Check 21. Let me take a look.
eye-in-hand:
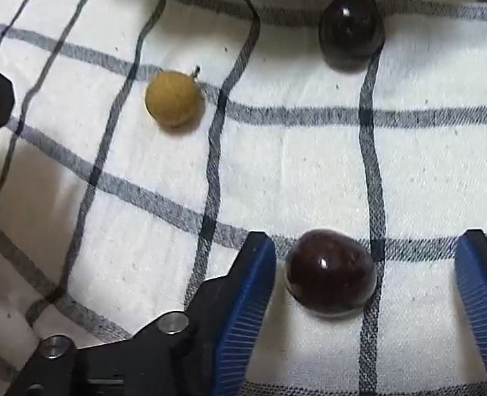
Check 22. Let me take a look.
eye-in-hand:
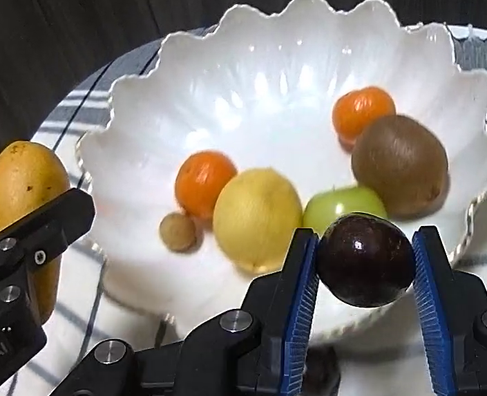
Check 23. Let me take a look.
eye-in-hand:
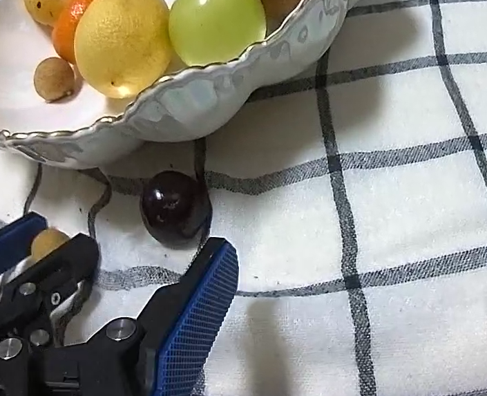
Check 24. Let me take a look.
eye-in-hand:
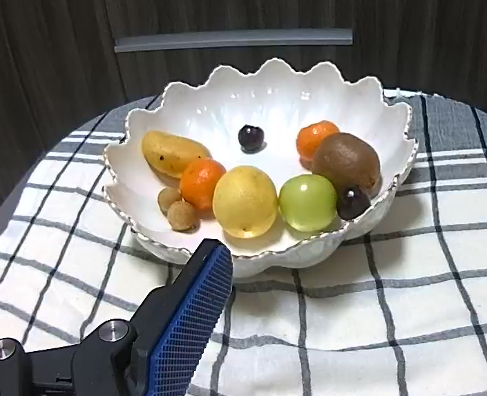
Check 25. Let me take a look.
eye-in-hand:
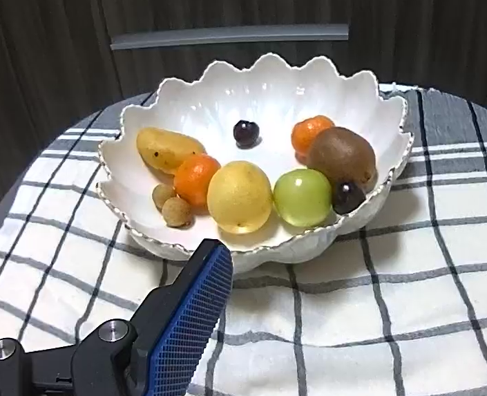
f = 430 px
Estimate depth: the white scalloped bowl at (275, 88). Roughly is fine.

467 millimeters

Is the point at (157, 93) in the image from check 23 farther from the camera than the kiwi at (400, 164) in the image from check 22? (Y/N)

N

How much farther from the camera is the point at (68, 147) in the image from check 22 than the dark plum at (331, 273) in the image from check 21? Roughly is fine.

290 millimeters

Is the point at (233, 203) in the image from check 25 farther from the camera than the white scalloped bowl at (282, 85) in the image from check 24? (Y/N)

N

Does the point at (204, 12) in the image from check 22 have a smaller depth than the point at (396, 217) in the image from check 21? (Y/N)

N

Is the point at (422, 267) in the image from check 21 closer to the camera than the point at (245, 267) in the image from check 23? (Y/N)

Y

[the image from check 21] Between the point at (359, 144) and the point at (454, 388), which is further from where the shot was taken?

The point at (359, 144)

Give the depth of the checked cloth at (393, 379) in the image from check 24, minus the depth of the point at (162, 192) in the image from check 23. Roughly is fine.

79 millimeters

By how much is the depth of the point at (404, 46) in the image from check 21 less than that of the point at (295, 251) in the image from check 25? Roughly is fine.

118 millimeters

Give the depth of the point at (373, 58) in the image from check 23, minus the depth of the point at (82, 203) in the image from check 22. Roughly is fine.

40 millimeters

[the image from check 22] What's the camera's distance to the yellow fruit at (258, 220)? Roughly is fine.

233 millimeters

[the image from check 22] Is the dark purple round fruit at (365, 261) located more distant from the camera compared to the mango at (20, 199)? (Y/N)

N

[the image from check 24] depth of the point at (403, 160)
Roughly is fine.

327 millimeters

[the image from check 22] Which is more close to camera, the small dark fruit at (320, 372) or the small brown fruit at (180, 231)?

The small dark fruit

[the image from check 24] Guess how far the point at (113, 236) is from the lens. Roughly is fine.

398 millimeters

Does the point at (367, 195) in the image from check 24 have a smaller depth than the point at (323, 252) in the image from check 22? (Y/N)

N

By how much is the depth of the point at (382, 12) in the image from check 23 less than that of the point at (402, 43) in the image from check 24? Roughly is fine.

606 millimeters

